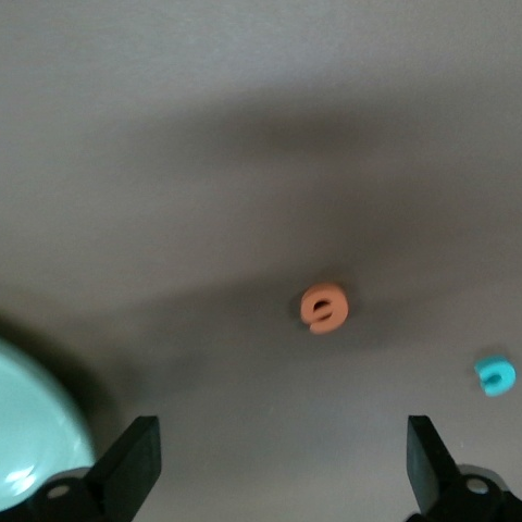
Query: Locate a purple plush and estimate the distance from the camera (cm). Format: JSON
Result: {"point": null, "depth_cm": null}
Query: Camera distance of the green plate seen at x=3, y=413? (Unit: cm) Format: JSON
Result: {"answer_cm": 24}
